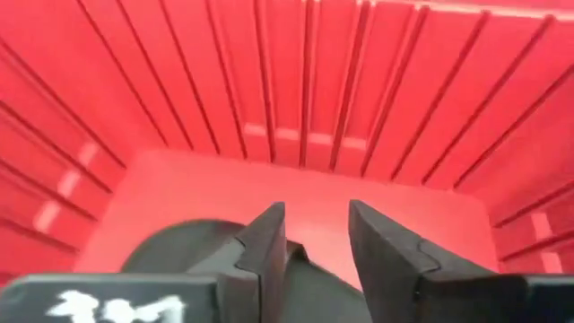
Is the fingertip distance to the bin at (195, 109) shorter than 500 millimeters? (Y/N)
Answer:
Y
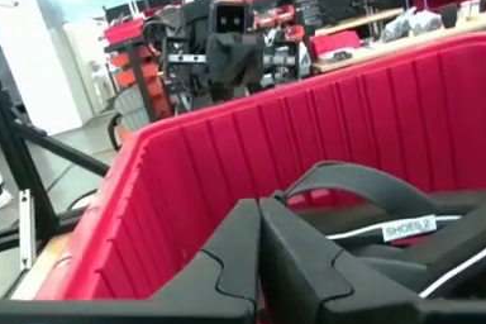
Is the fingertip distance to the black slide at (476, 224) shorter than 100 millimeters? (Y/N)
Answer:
N
